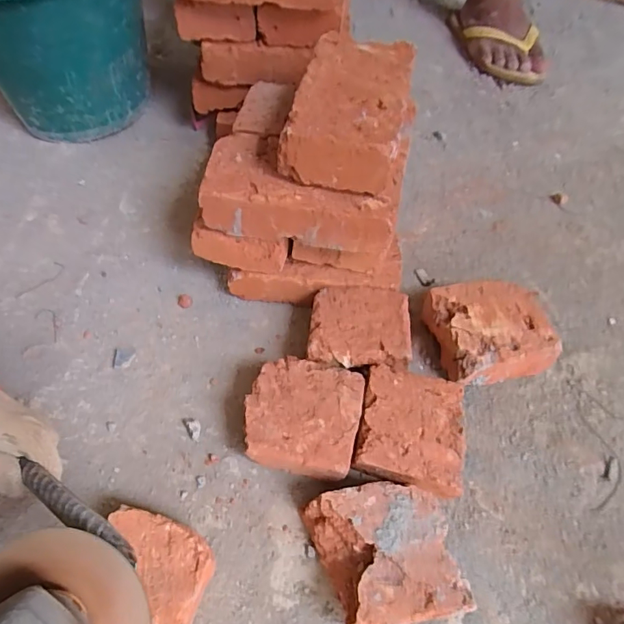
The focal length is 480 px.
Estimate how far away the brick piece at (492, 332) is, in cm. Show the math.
Edges: (428, 330), (555, 330)
Actual size ≈ 13.6 cm
Size in the image = 555 - 428 = 127 px
Distance from the camera = focal length × actual size / size in the image = 480 × 13.6 / 127 = 51.4 cm
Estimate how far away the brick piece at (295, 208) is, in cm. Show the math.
Edges: (203, 173), (394, 235)
Actual size ≈ 21.0 cm
Size in the image = √((394 - 203)² + (235 - 173)²) = 201 px
Distance from the camera = focal length × actual size / size in the image = 480 × 21.0 / 201 = 50.1 cm
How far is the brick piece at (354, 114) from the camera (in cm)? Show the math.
Edges: (372, 42), (324, 188)
Actual size ≈ 15.4 cm
Size in the image = √((372 - 324)² + (188 - 42)²) = 154 px
Distance from the camera = focal length × actual size / size in the image = 480 × 15.4 / 154 = 48.0 cm
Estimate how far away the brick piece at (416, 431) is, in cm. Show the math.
Edges: (371, 367), (458, 496)
Actual size ≈ 15.0 cm
Size in the image = √((458 - 371)² + (496 - 367)²) = 156 px
Distance from the camera = focal length × actual size / size in the image = 480 × 15.0 / 156 = 46.2 cm
